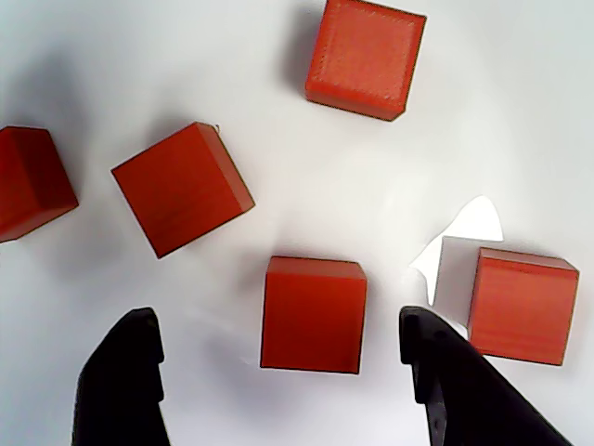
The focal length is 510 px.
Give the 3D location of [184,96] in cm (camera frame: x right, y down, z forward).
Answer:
(-3.5, -2.9, 11.3)

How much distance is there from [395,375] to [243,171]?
0.208 ft

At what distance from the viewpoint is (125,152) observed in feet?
0.371

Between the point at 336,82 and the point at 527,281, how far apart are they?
0.196 feet

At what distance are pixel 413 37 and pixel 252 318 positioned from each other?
75mm

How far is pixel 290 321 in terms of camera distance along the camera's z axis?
102 mm

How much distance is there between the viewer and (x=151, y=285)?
0.389 feet

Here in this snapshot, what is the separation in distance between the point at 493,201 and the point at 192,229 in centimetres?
7.2

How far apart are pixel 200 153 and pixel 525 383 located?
0.103m

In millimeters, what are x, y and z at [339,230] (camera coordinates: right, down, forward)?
(1, 3, 120)

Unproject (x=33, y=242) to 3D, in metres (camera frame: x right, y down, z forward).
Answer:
(-0.082, 0.006, 0.116)

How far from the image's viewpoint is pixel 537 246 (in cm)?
12.2

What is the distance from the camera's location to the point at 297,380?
0.123 metres

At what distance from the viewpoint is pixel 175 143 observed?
3.77 inches

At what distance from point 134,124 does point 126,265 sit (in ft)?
0.114

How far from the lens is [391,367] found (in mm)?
125

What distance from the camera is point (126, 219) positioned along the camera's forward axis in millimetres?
117

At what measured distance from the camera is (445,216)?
121 mm
